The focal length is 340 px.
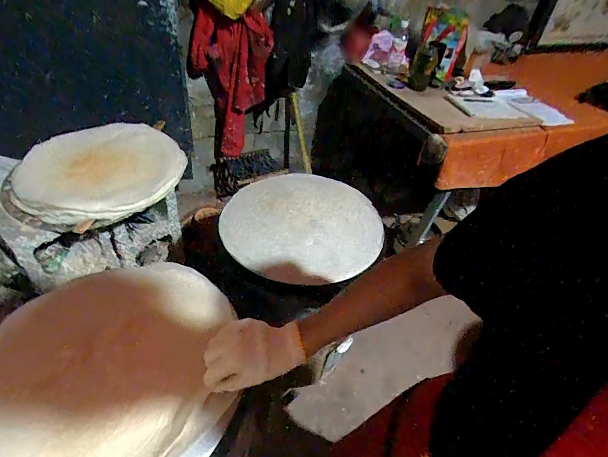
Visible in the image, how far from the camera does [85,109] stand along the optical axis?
149.1 centimetres

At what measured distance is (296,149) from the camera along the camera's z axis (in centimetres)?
234.4

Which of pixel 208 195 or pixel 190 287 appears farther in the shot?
pixel 208 195

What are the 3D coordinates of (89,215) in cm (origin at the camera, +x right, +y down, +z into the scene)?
(-46.3, -2.8, 73.5)

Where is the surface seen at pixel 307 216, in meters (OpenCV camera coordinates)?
(0.008, -0.027, 0.789)

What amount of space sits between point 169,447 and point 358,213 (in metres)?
0.61

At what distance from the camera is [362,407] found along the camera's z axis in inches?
51.96

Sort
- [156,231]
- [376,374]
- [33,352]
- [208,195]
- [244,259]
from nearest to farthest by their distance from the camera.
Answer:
[33,352], [244,259], [156,231], [376,374], [208,195]

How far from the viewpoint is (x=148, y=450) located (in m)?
0.42

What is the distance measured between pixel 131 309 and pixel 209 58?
1.26 metres

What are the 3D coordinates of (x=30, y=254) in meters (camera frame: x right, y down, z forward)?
(-0.591, 0.055, 0.734)

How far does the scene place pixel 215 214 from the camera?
52.73 inches

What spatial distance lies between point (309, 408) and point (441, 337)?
62.5cm

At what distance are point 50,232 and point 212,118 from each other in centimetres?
122.4

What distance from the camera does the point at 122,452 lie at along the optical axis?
41.5cm

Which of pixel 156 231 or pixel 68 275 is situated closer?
pixel 68 275

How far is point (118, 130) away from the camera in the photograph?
97.5 cm

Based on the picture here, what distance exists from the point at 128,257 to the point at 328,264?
0.61 m

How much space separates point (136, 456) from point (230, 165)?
1.62 m

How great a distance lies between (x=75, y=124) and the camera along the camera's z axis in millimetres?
1528

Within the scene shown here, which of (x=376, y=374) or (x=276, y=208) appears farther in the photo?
(x=376, y=374)

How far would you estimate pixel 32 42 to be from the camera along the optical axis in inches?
50.00

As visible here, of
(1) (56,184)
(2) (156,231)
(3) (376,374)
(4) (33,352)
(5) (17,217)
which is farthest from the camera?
(3) (376,374)
